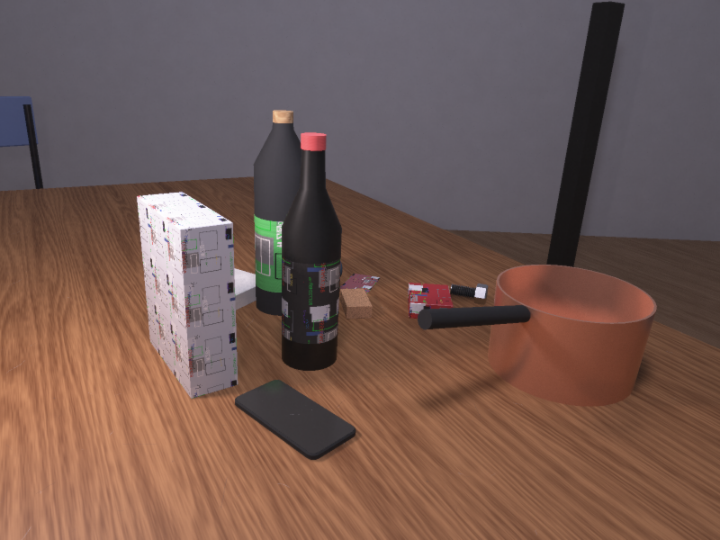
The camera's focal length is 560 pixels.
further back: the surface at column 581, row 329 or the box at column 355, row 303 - the box at column 355, row 303
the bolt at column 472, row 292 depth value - 972 millimetres
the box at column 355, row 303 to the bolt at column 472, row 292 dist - 217 millimetres
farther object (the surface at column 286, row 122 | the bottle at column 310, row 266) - the surface at column 286, row 122
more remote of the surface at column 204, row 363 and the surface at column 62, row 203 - the surface at column 62, row 203
